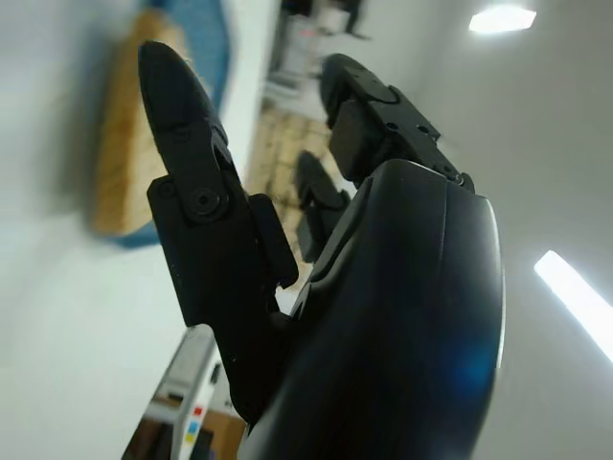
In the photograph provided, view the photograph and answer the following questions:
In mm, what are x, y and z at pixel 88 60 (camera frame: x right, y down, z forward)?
(-108, -85, 146)

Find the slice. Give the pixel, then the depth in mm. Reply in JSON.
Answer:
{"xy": [120, 145], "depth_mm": 165}

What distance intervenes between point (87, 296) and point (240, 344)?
0.649ft

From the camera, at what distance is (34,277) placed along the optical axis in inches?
6.06

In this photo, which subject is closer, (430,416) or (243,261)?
(430,416)

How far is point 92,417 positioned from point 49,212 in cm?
23.1

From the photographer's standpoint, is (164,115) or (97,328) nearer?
(164,115)

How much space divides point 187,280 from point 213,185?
0.082ft

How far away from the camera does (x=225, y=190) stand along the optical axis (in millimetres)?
76

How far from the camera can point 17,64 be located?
0.363 ft

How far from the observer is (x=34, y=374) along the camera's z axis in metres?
0.17

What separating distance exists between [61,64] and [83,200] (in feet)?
0.25

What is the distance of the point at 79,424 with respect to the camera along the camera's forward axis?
248 millimetres

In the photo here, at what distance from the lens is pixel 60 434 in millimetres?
220

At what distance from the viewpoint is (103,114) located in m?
0.17

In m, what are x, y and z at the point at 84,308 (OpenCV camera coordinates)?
(-0.156, 0.060, 0.210)

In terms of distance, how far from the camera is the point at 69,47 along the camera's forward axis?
132 millimetres

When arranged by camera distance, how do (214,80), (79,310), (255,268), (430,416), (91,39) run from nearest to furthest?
(430,416)
(255,268)
(91,39)
(79,310)
(214,80)
